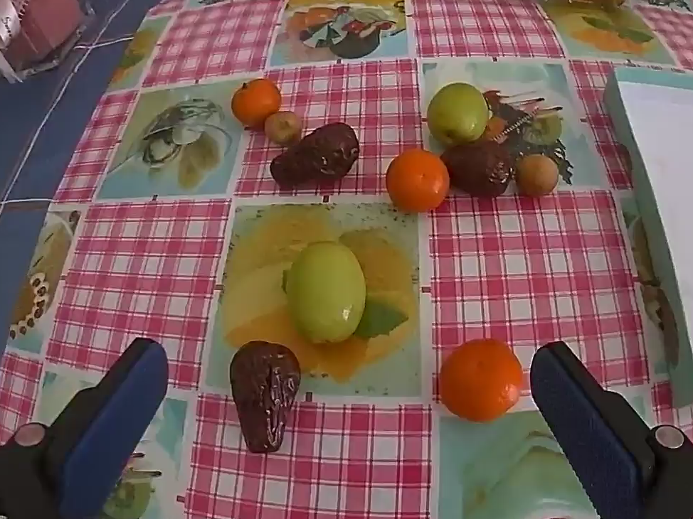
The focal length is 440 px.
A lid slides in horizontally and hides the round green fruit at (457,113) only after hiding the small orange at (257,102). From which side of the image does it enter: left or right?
left

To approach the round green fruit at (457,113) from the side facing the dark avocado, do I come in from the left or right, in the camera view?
left

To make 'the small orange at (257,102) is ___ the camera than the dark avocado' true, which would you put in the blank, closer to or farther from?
farther from

